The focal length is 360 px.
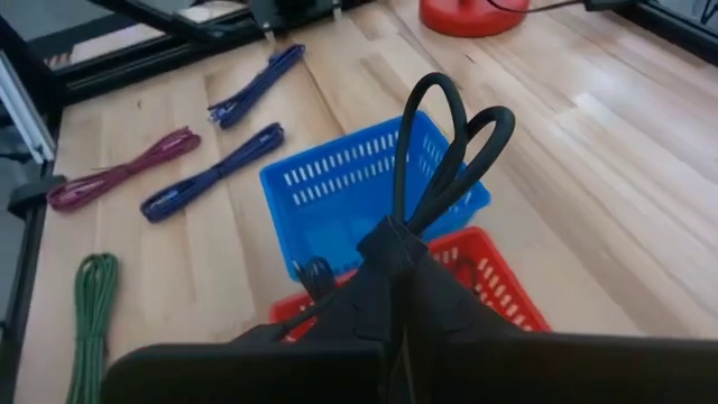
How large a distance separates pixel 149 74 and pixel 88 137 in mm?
125

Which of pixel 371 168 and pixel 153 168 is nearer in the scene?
pixel 371 168

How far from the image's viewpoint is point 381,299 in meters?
0.073

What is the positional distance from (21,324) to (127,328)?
101 mm

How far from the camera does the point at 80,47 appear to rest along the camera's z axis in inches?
23.38

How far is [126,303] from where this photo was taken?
1.029 feet

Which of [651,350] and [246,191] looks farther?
[246,191]

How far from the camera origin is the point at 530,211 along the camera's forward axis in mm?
313

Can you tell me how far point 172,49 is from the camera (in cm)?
52.2

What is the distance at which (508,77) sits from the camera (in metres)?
0.418

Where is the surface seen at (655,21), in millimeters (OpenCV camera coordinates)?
(353, -215, 425)

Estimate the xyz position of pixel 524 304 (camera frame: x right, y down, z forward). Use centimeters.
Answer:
(9.9, 5.8, 21.2)

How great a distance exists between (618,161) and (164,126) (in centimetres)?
49.9

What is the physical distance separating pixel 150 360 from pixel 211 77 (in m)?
0.533

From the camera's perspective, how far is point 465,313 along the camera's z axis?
6.7 centimetres

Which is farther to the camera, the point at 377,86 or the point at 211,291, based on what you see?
the point at 377,86

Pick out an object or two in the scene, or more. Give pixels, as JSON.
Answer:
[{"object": "coiled black cable", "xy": [445, 146]}]

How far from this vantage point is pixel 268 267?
1.036 feet
